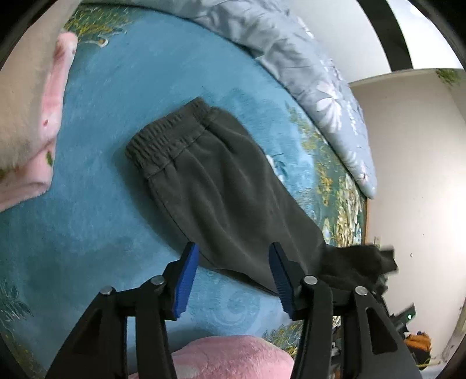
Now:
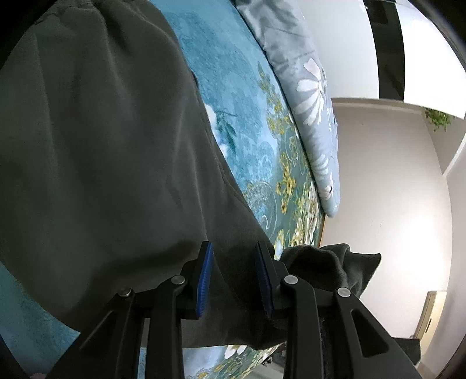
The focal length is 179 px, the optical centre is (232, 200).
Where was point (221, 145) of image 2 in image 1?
[279, 176]
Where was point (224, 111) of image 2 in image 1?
[275, 154]
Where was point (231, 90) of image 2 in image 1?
[276, 137]
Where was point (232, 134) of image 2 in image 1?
[283, 166]
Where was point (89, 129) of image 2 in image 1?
[234, 194]
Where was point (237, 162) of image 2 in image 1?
[289, 182]
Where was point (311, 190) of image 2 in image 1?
[347, 180]
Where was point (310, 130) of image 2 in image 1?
[334, 136]
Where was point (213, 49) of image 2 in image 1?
[257, 112]
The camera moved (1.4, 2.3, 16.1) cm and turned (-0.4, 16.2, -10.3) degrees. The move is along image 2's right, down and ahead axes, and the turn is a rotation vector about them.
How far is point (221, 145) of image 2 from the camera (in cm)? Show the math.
Match in image 1: (279, 176)
Lens distortion: small
Without the rotation = (279, 176) rotated by (0.4, -16.2, 10.3) degrees = (231, 180)
Disparity in y = 180 - 145 = 35 px
Pixels from centre = 180 - 200 = -20 px
Depth = (focal length * move down - pixels from centre * move ahead) / disparity = (179 * 2.3 - (-20) * 16.1) / 35 = (411.7 - (-322)) / 35 = 733.7 / 35 = 21.0 cm
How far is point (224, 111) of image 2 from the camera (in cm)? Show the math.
Match in image 1: (275, 154)
Lens distortion: too large to triangulate
Depth by eye: about 20.4 cm
